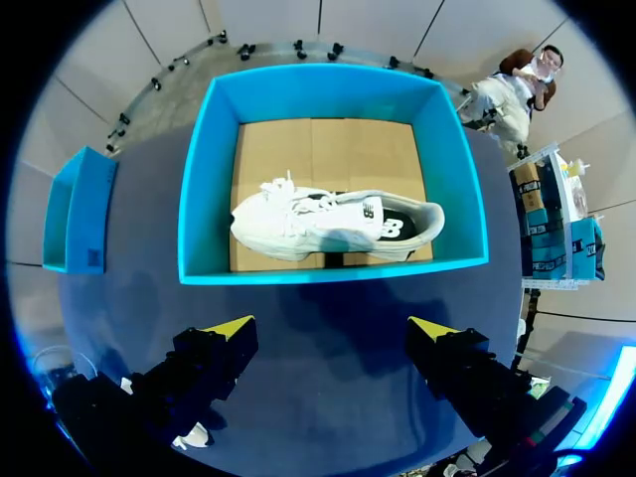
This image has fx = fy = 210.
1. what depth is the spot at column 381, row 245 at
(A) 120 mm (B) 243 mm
(B)
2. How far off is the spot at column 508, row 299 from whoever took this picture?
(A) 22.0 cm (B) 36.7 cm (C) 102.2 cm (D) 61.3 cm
(B)
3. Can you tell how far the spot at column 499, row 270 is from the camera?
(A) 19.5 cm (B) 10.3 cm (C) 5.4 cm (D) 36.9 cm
(D)
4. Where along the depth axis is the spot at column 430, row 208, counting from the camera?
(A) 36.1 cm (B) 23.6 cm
(B)
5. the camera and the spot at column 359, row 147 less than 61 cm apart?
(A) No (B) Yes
(B)
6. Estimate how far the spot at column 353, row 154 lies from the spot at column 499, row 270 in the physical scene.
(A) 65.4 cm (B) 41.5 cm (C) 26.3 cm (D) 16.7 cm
(B)
